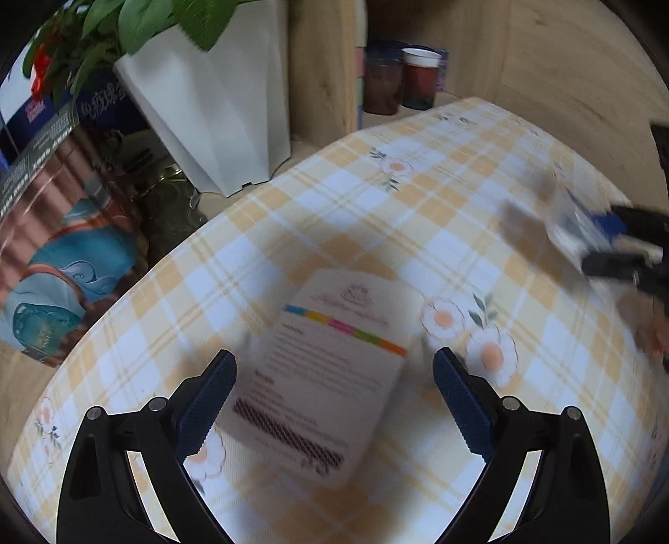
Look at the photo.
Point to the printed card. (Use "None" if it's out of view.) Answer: 334,372
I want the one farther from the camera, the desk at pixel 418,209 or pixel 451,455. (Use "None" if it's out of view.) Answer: My answer is the desk at pixel 418,209.
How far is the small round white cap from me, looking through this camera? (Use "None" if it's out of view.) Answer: None
